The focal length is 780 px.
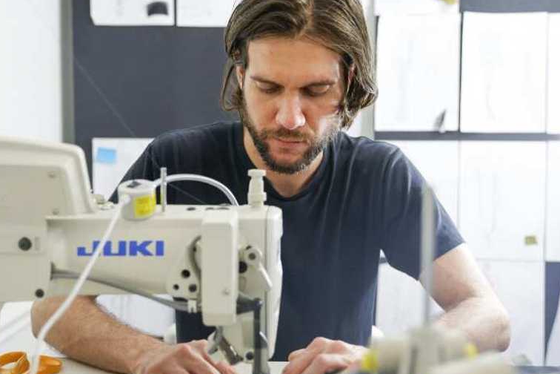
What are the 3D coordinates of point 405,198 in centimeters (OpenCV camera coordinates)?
(30, 3, 184)

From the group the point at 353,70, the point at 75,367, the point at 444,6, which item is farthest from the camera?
the point at 444,6

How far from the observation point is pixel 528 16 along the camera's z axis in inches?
108

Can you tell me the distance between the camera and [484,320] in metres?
1.56

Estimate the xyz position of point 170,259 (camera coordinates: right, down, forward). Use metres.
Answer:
(-0.16, 0.11, 1.16)

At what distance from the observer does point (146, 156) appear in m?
1.91

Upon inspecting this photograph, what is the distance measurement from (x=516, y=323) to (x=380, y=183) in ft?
4.02

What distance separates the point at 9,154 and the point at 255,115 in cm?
70

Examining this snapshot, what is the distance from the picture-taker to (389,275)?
2.82 m

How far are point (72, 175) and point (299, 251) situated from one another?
2.64 ft

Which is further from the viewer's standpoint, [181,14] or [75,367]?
[181,14]

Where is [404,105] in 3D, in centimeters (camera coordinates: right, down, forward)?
(45, -30, 281)

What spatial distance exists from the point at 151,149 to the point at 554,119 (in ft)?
5.08

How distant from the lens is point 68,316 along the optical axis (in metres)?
1.59

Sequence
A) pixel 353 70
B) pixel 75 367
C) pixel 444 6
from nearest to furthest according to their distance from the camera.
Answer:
1. pixel 75 367
2. pixel 353 70
3. pixel 444 6

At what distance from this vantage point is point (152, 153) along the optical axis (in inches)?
75.3

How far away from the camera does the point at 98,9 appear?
2.86m

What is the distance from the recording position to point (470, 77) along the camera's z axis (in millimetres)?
2782

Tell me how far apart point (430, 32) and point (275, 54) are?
127cm

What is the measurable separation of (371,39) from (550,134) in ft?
2.37

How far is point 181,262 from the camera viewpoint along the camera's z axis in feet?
3.79

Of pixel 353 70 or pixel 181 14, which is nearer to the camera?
pixel 353 70

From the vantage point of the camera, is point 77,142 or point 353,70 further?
point 77,142
